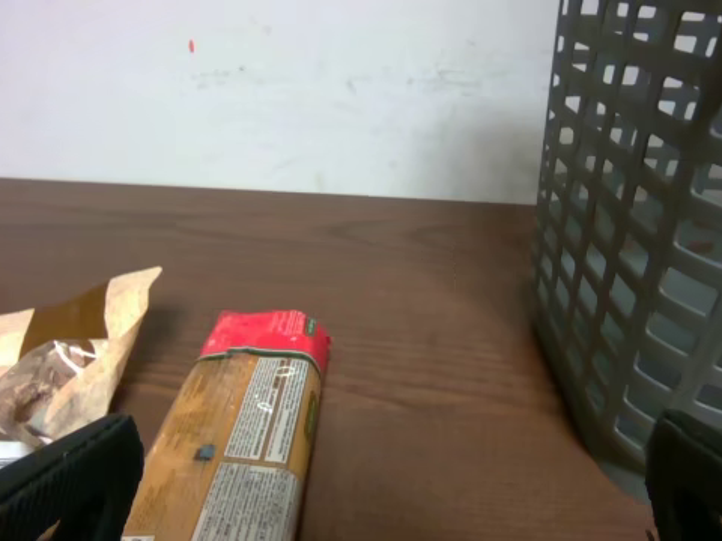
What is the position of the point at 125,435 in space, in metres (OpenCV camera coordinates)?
(-0.042, 0.029, 0.087)

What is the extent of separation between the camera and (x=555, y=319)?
0.338 m

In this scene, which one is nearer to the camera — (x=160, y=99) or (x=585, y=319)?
(x=585, y=319)

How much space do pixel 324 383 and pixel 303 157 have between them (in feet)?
1.142

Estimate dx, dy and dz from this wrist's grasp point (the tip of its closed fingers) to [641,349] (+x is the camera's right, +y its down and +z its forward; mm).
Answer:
(132, 4, 133)

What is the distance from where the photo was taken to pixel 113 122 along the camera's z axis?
23.46 inches

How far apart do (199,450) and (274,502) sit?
0.054m

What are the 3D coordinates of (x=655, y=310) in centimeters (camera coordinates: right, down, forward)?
(13.2, 1.8, 21.4)

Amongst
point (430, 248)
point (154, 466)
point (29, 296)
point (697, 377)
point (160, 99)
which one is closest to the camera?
point (154, 466)

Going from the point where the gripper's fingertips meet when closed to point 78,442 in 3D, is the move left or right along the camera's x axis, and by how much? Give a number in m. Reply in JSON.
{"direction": "left", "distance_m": 0.046}

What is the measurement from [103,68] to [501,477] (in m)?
0.588

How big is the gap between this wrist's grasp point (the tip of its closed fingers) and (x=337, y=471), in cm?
20.6

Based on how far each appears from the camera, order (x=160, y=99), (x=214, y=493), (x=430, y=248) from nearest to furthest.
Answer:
1. (x=214, y=493)
2. (x=430, y=248)
3. (x=160, y=99)

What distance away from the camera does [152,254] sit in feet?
1.599

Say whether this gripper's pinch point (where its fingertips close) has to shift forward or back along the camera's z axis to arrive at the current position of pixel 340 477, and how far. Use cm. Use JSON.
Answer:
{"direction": "forward", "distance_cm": 18.6}

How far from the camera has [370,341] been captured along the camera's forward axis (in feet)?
1.264

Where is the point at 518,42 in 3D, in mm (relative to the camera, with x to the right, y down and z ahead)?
(173, -251, 530)

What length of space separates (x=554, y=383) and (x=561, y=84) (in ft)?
0.671

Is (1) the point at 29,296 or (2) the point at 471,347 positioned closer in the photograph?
(2) the point at 471,347

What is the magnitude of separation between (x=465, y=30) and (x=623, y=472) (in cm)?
53.8

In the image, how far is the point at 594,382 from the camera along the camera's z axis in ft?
0.923

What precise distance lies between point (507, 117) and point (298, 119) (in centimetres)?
24.8

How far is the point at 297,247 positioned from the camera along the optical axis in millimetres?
511

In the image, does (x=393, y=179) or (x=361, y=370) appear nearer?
(x=361, y=370)

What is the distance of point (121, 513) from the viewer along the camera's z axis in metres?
0.088

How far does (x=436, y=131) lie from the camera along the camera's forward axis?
1.921 ft

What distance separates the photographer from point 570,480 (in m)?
0.283
